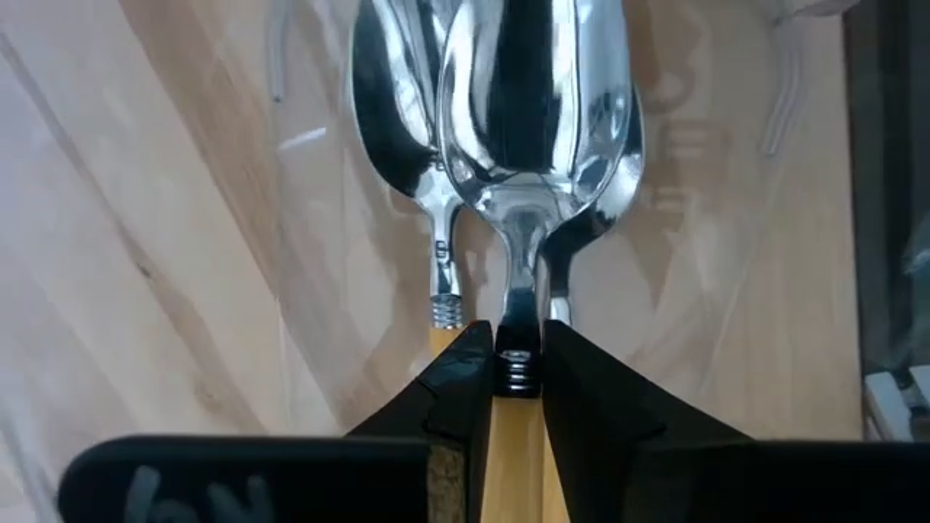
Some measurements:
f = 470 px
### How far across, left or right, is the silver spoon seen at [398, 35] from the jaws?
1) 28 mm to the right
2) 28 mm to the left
2

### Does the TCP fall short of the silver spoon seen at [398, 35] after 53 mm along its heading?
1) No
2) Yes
1

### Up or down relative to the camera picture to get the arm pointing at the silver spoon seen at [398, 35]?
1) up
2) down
1

